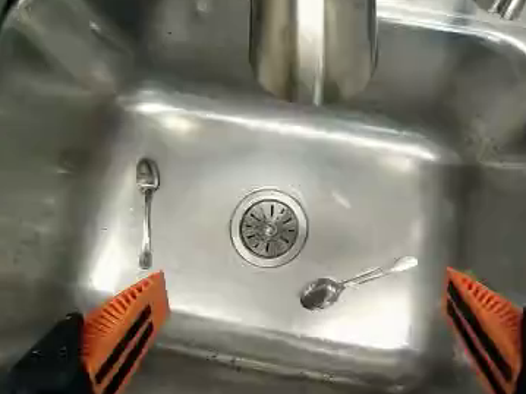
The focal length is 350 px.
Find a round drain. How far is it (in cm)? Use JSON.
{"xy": [267, 224], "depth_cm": 51.2}
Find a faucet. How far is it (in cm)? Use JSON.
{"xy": [312, 8], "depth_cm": 12.0}
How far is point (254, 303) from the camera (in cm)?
49.2
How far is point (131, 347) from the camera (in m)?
0.147
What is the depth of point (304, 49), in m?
0.125
